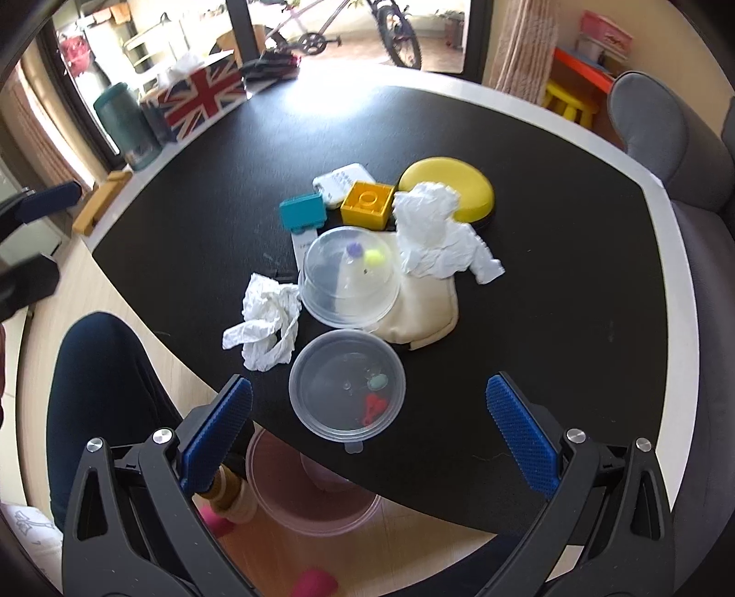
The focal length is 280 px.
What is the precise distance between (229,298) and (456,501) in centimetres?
20.4

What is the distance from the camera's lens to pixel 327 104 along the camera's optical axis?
1.037 ft

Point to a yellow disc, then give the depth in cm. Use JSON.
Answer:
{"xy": [464, 181], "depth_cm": 19.2}

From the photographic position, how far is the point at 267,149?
27.5 centimetres

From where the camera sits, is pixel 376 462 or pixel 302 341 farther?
pixel 302 341

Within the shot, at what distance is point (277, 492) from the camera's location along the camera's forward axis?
0.368 metres

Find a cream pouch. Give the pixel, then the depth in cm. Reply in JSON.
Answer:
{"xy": [423, 308], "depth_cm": 16.2}

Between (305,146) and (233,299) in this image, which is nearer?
(233,299)

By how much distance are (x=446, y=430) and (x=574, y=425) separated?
0.304ft

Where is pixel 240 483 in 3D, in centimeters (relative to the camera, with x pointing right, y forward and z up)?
(-24.9, 42.9, -36.6)

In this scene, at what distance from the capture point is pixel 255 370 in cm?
16.8

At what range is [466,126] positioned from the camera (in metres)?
0.278

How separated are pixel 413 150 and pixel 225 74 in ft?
1.200

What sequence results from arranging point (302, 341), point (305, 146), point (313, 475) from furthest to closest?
point (313, 475), point (305, 146), point (302, 341)

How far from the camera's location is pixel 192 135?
1.069 ft

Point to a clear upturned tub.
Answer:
(349, 285)

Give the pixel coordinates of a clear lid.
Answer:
(347, 386)

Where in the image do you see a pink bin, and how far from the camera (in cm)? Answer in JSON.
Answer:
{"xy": [317, 496], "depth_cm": 45.6}

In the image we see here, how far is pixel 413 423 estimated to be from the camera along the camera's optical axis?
0.150 m

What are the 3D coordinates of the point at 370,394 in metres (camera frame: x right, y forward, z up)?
(0.002, 0.149, -0.053)

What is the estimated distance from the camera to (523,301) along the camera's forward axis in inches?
6.99

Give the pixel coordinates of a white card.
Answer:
(342, 184)

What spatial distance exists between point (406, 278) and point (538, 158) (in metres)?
0.239
